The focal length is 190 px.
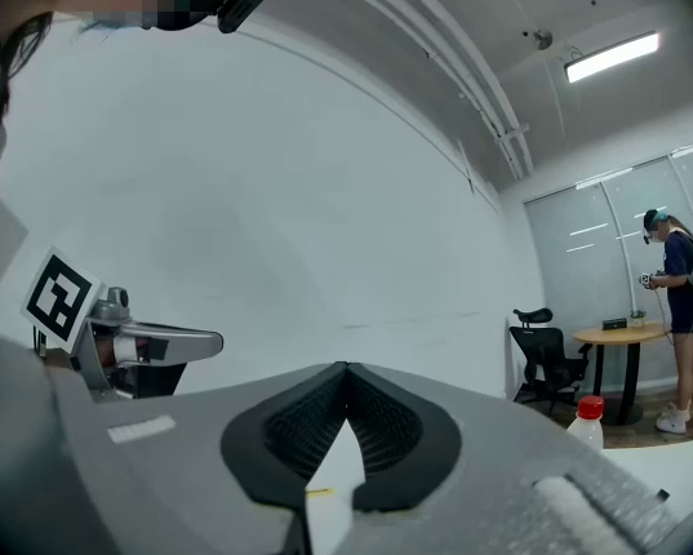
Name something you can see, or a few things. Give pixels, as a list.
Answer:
- yellow knife [319,492]

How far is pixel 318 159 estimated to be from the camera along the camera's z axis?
53.4 centimetres

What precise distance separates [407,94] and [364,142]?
3.224 ft

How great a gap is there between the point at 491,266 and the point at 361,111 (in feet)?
4.348

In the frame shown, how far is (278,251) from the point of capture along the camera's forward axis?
43.0cm

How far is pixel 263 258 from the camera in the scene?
41.0 centimetres

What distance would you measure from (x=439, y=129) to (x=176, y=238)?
1.772 m

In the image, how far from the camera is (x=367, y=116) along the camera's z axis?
0.712 meters

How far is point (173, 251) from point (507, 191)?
10.325ft

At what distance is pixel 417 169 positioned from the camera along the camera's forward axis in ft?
2.817

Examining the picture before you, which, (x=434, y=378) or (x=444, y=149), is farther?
(x=444, y=149)

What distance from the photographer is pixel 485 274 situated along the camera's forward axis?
1156mm

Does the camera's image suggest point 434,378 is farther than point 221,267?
Yes

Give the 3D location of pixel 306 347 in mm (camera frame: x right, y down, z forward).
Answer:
(-92, 162, 430)

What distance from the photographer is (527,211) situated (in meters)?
1.792

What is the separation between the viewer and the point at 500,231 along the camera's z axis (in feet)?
5.438

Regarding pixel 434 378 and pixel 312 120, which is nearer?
pixel 312 120

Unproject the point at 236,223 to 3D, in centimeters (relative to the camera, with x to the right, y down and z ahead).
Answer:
(-24.0, -11.6, 38.6)
